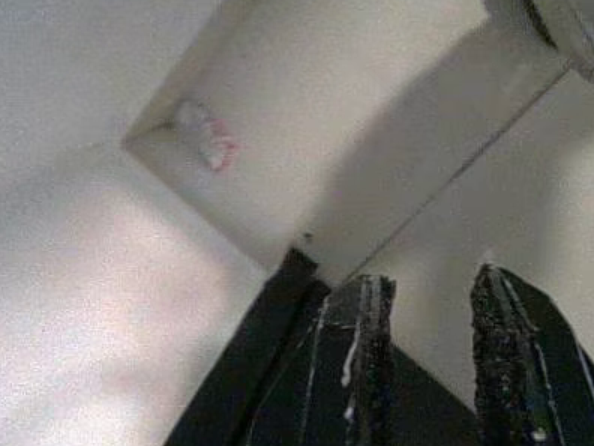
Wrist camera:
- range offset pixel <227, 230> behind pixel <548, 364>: 0.561 metres
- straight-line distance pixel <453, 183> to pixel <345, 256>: 0.140 metres
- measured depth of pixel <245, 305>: 0.598 metres
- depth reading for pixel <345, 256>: 0.670 metres
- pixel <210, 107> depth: 0.632 metres
